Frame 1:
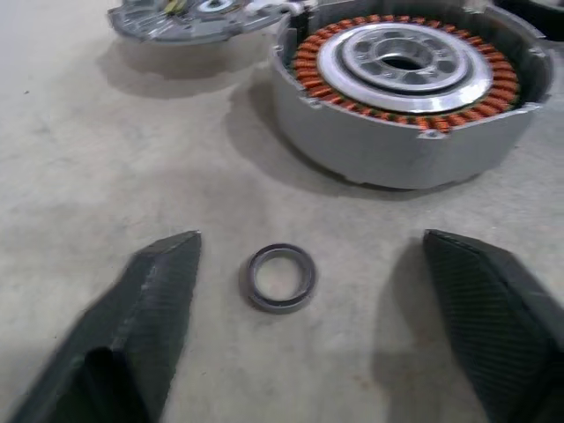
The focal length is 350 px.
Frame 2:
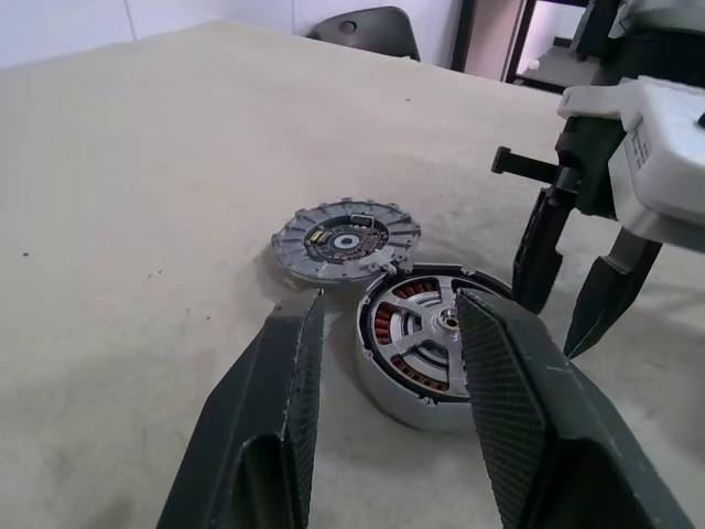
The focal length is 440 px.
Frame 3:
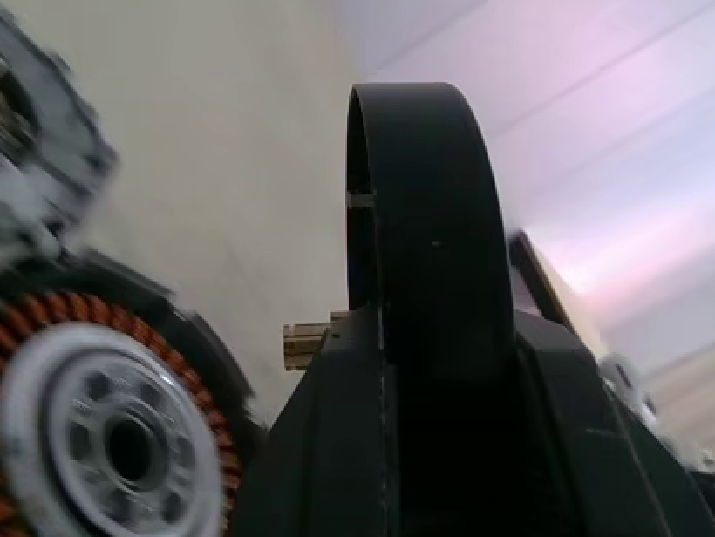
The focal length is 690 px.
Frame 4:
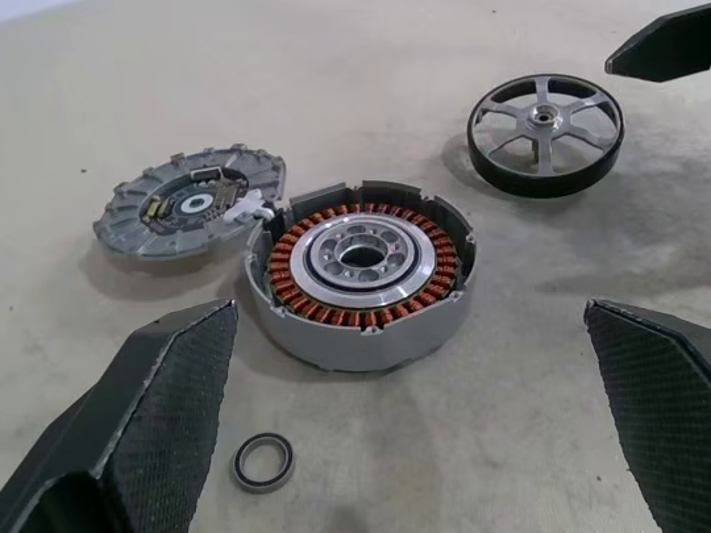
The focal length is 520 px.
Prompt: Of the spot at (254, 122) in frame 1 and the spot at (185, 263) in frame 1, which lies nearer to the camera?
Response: spot at (185, 263) in frame 1

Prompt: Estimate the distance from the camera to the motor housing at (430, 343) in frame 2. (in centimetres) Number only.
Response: 20.5

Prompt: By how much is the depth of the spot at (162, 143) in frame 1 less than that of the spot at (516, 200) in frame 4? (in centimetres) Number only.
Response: 13.5

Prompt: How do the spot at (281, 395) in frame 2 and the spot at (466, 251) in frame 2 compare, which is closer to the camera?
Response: spot at (281, 395) in frame 2

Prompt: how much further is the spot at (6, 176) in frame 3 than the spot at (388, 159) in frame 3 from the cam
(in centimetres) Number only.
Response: 5.7

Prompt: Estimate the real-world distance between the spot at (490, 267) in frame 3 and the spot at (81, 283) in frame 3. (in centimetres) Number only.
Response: 10.8

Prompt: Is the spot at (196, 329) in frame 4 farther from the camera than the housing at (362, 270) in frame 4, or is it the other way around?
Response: housing at (362, 270) in frame 4

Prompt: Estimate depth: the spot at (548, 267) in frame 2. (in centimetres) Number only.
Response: 19.7

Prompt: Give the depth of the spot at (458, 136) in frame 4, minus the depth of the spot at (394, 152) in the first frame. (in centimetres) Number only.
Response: 22.2

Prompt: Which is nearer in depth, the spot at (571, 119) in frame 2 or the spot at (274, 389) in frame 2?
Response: spot at (274, 389) in frame 2

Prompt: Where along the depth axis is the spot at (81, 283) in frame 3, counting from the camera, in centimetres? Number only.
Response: 15.4

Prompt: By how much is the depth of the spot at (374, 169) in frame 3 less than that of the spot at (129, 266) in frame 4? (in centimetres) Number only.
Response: 16.7

